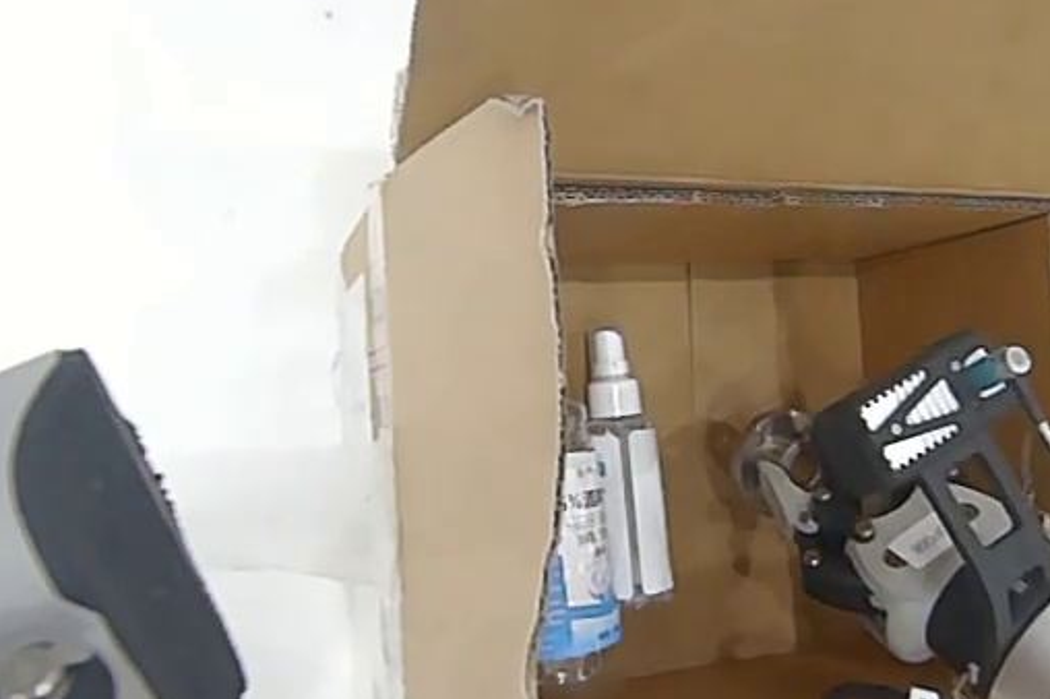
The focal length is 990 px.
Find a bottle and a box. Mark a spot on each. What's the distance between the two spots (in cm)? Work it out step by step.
Bottle: at (643, 563), depth ≈ 49.3 cm
Box: at (771, 125), depth ≈ 35.2 cm
Difference in the image plane ≈ 18.6 cm
Depth difference = 49.3 - 35.2 = 14.1 cm
Total distance = √(difference in the image plane² + depth difference²) = √(18.6² + 14.1²) = 23.3 cm
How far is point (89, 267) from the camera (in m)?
0.435
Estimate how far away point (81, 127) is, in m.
0.435
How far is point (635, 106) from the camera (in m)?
0.329
